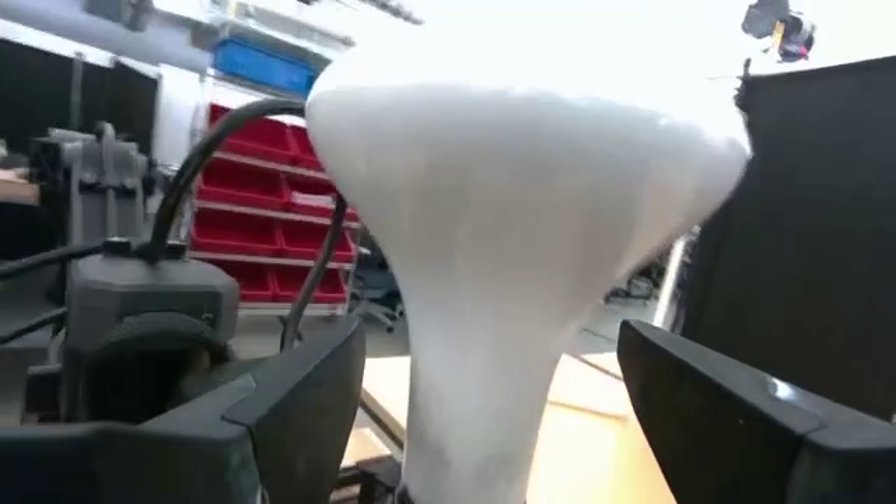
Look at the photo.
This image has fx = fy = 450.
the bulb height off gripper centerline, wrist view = 4.2cm up
